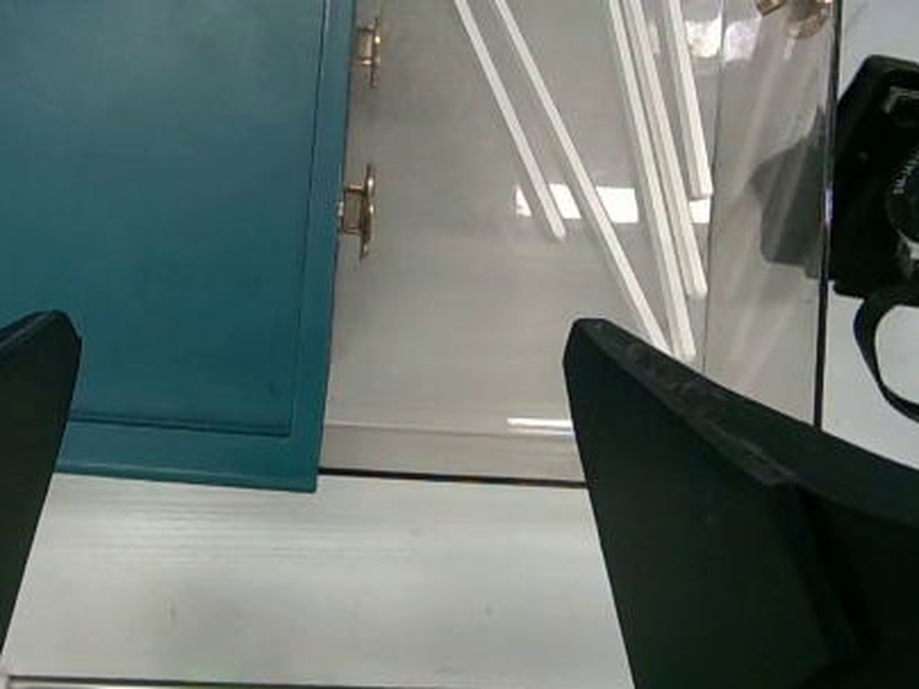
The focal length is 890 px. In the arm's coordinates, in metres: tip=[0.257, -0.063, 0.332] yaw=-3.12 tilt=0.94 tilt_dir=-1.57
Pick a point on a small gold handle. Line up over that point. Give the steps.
Small gold handle: at (374, 46)
Where the gripper would land: (321, 315)
Gap right in the image ≈ 0.026 m
Gap up in the image ≈ 0.132 m
Image right, in the arm's axes = (cos(yaw), sin(yaw)) = (cos(-3.12), sin(-3.12)) = (-1.000, -0.022)
Image up, in the arm's axes = (-sin(yaw), cos(yaw)) = (0.022, -1.000)
Move = gap right × image right + gap up × image up = 0.026 × (-1.000, -0.022) + 0.132 × (0.022, -1.000) = (-0.023, -0.133) m
Goal = tip + move = (0.257, -0.063) + (-0.023, -0.133) = (0.234, -0.196) m
Distance to move = √((-0.023)² + (-0.133)²) = 0.135 m
Lined up before the move (within 0.02 m)? 0.135 ≥ 0.02, so no
